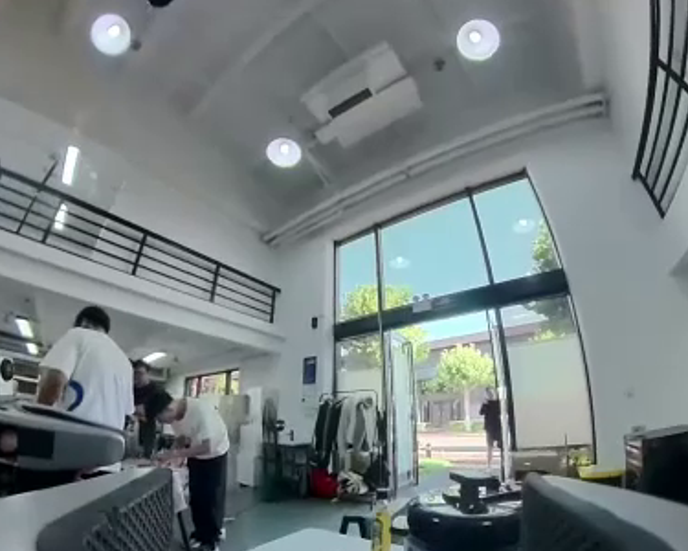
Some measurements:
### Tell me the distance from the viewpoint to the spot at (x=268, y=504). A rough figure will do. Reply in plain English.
3.2 m.

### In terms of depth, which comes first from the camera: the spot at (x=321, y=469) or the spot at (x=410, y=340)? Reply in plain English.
Looks like the spot at (x=321, y=469).

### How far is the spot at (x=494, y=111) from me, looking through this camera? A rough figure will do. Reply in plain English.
That's 4.4 m.

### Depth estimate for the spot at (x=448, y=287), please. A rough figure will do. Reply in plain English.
Roughly 4.6 m from the viewpoint.

